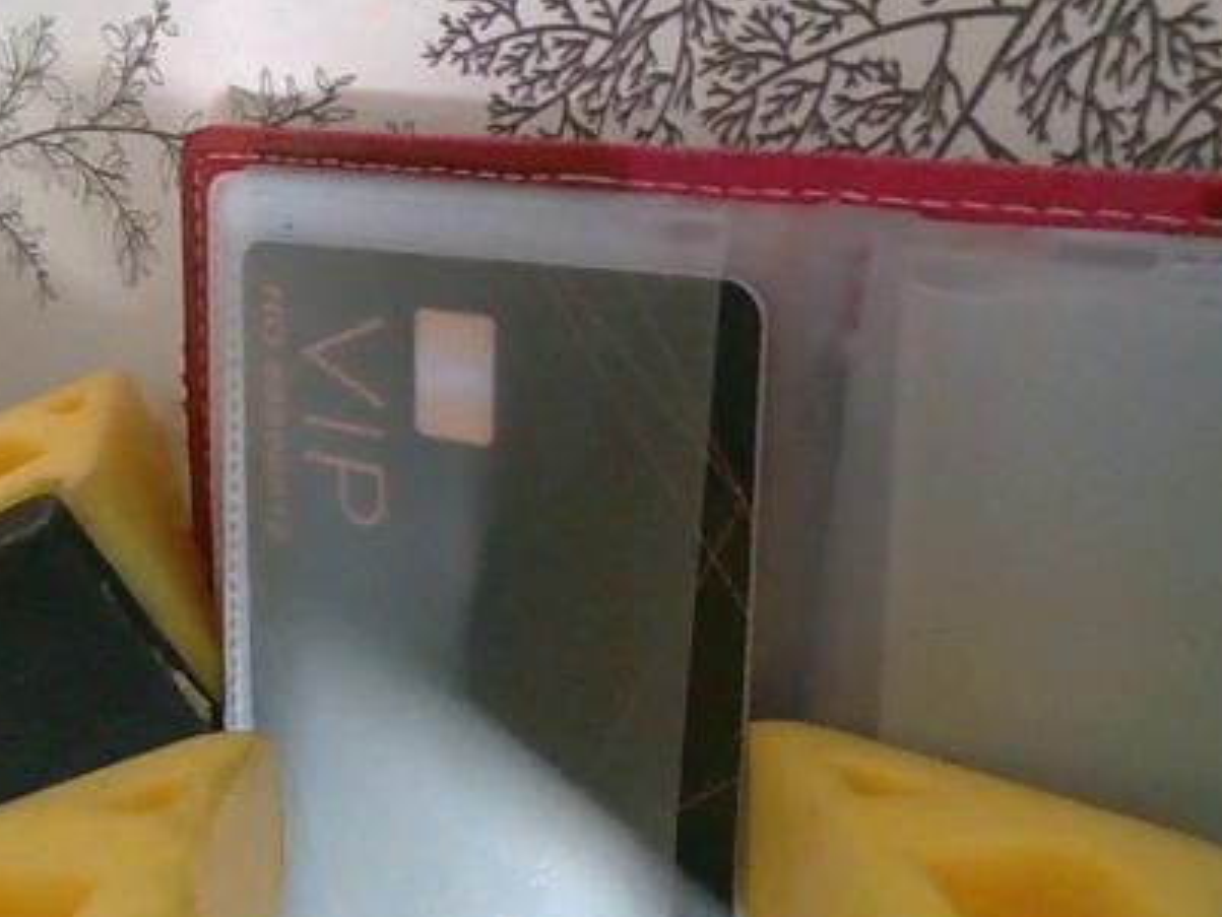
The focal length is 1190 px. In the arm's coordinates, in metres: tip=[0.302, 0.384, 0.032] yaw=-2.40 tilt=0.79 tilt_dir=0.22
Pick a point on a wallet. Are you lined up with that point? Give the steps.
Wallet: pixel (1040, 479)
Going straight down, the gripper lands at: (563, 753)
Offset right in the picture ≈ 0.035 m
Offset up in the picture ≈ 0.026 m
Picture right, in the arm's axes = (cos(yaw), sin(yaw)) = (cos(-2.40), sin(-2.40)) = (-0.737, -0.675)
Picture up, in the arm's axes = (-sin(yaw), cos(yaw)) = (0.675, -0.737)
Move = offset right · picture right + offset up · picture up = 0.035 · (-0.737, -0.675) + 0.026 · (0.675, -0.737) = (-0.008, -0.043) m
Goal = tip + move = (0.302, 0.384) + (-0.008, -0.043) = (0.294, 0.341) m
Length of the move = √((-0.008)² + (-0.043)²) = 0.044 m
Lined up (within 0.02 m)? 0.044 ≥ 0.02, so no
